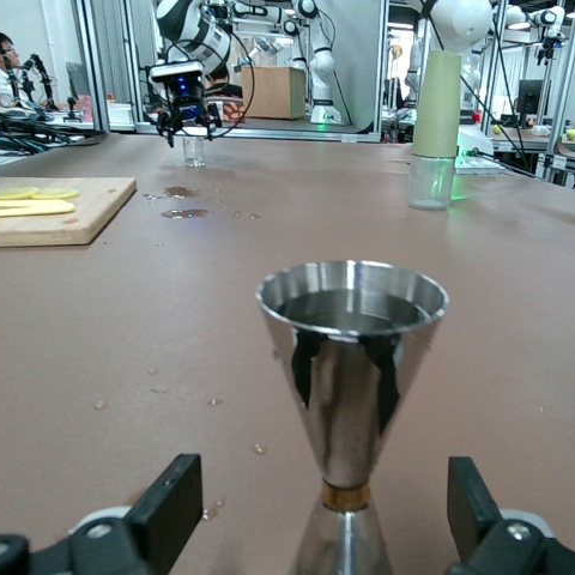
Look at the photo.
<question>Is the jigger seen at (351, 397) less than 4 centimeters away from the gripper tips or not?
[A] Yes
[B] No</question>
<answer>B</answer>
